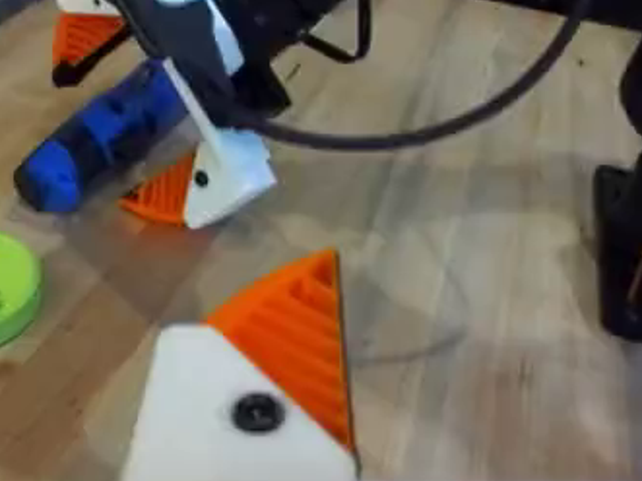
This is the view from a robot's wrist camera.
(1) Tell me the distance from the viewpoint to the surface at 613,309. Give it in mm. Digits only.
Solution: 430
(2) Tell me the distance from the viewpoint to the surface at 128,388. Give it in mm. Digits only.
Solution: 348
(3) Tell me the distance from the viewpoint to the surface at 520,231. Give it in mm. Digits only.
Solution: 500
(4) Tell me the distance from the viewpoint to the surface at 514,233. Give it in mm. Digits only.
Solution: 497
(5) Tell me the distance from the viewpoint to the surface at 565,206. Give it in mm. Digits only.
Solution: 534
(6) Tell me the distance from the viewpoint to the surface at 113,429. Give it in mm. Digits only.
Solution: 329
